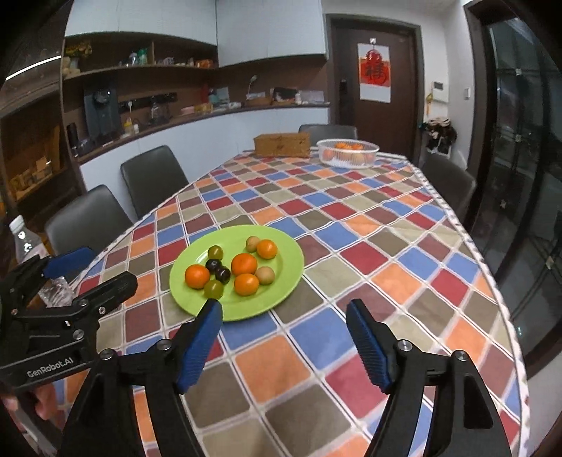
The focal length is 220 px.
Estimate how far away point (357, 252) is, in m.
0.371
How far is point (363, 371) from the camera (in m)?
0.202
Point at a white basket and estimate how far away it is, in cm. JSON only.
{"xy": [332, 156], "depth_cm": 78.5}
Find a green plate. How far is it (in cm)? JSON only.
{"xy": [287, 265], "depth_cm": 33.4}
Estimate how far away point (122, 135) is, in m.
1.034
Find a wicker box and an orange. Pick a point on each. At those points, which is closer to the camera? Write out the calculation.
Wicker box: pixel (270, 145), depth ~ 91.7 cm
Orange: pixel (197, 275), depth ~ 29.9 cm
Depths: 29.9 < 91.7
Closer: orange
